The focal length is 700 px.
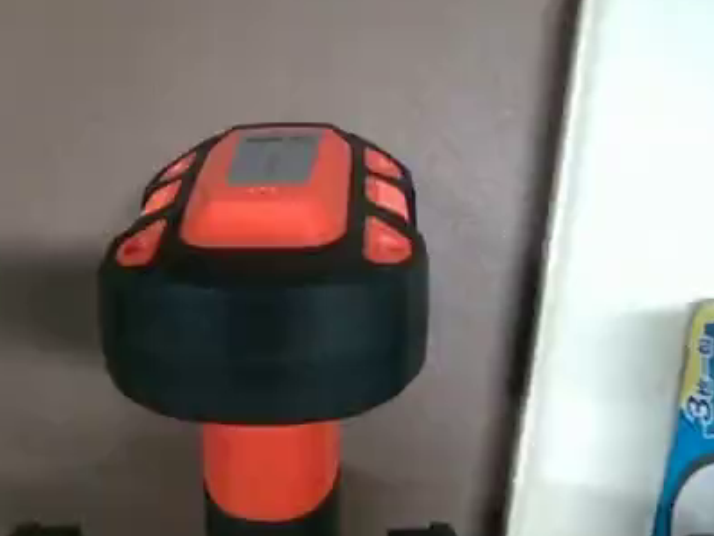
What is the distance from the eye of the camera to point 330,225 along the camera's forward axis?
5.16 inches

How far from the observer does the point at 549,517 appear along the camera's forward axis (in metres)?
0.219

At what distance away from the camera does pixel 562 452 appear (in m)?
0.218

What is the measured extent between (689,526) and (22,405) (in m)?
0.205

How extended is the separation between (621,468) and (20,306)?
0.194 metres

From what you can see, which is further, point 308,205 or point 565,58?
point 565,58

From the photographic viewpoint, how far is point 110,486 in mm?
212

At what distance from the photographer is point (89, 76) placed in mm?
210

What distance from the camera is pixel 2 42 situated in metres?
0.208

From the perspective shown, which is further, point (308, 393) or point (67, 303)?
point (67, 303)

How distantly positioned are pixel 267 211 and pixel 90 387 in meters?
0.116

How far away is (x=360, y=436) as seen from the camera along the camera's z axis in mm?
216

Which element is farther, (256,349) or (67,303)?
(67,303)

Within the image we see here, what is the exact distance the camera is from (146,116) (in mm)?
211

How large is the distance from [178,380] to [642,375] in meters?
0.156

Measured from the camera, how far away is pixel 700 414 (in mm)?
209

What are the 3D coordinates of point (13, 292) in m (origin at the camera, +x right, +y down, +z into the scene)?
(-0.109, 0.007, 0.210)

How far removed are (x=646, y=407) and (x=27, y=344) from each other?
0.194m

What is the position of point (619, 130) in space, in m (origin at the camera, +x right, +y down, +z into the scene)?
(0.076, -0.040, 0.217)

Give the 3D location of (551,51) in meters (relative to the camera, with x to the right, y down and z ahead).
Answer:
(0.056, -0.063, 0.216)

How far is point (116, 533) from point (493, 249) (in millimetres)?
150
